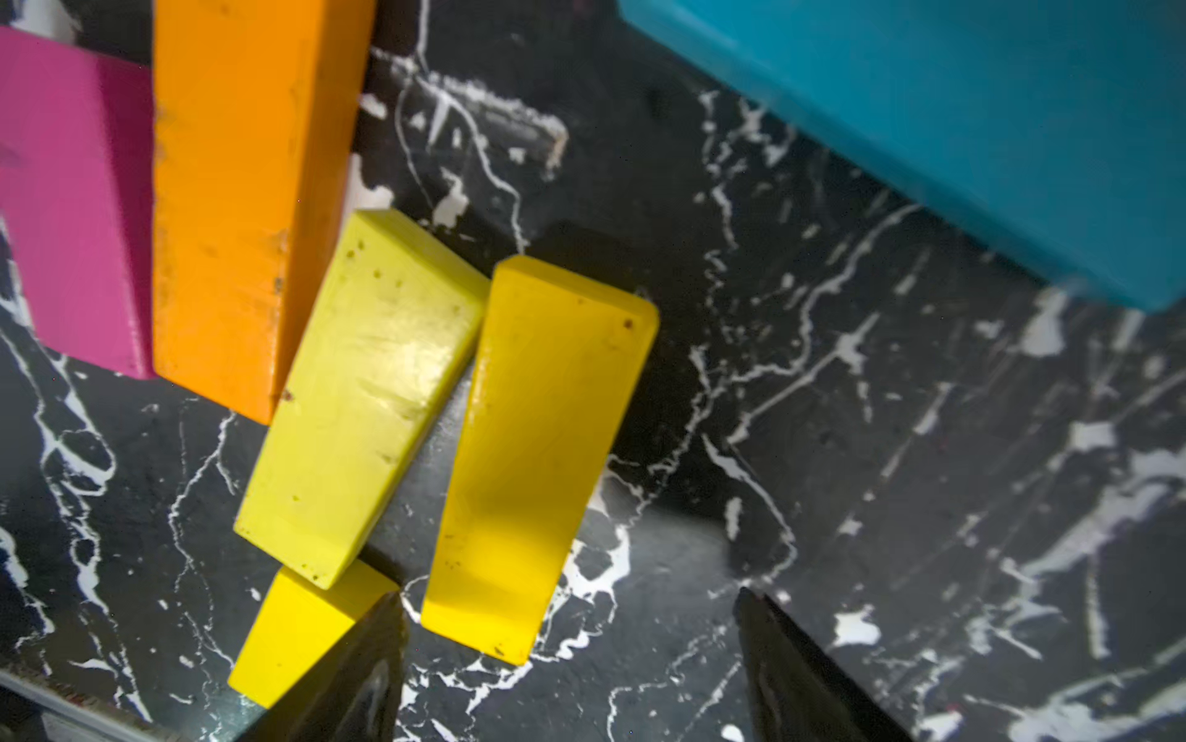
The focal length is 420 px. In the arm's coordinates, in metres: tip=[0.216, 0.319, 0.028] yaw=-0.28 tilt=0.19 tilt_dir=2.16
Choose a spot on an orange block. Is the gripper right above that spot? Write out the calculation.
Orange block: pixel (257, 65)
Going straight down, the gripper lands at: (587, 560)
Gap right in the image ~ -0.054 m
Gap up in the image ~ 0.102 m
Image right, in the arm's axes = (cos(yaw), sin(yaw)) = (cos(-0.28), sin(-0.28)) = (0.961, -0.276)
Image up, in the arm's axes = (-sin(yaw), cos(yaw)) = (0.276, 0.961)
Move = gap right * image right + gap up * image up = -0.054 * (0.961, -0.276) + 0.102 * (0.276, 0.961) = (-0.024, 0.113) m
Target = tip + move = (0.216, 0.319) + (-0.024, 0.113) = (0.192, 0.432) m
Length of the move = sqrt((-0.024)**2 + 0.113**2) = 0.116 m
Lined up (within 0.02 m)? 0.116 >= 0.02, so no
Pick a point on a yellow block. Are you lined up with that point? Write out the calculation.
Yellow block: pixel (570, 331)
Going straight down, the gripper lands at: (587, 560)
Gap right in the image ~ -0.002 m
Gap up in the image ~ 0.062 m
Image right, in the arm's axes = (cos(yaw), sin(yaw)) = (cos(-0.28), sin(-0.28)) = (0.961, -0.276)
Image up, in the arm's axes = (-sin(yaw), cos(yaw)) = (0.276, 0.961)
Move = gap right * image right + gap up * image up = -0.002 * (0.961, -0.276) + 0.062 * (0.276, 0.961) = (0.015, 0.060) m
Target = tip + move = (0.216, 0.319) + (0.015, 0.060) = (0.231, 0.379) m
Length of the move = sqrt(0.015**2 + 0.060**2) = 0.062 m
Lined up (within 0.02 m)? 0.062 >= 0.02, so no
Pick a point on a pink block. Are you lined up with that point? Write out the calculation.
Pink block: pixel (92, 310)
Going straight down, the gripper lands at: (587, 560)
Gap right in the image ~ -0.108 m
Gap up in the image ~ 0.061 m
Image right, in the arm's axes = (cos(yaw), sin(yaw)) = (cos(-0.28), sin(-0.28)) = (0.961, -0.276)
Image up, in the arm's axes = (-sin(yaw), cos(yaw)) = (0.276, 0.961)
Move = gap right * image right + gap up * image up = -0.108 * (0.961, -0.276) + 0.061 * (0.276, 0.961) = (-0.087, 0.088) m
Target = tip + move = (0.216, 0.319) + (-0.087, 0.088) = (0.129, 0.407) m
Length of the move = sqrt((-0.087)**2 + 0.088**2) = 0.124 m
Lined up (within 0.02 m)? 0.124 >= 0.02, so no
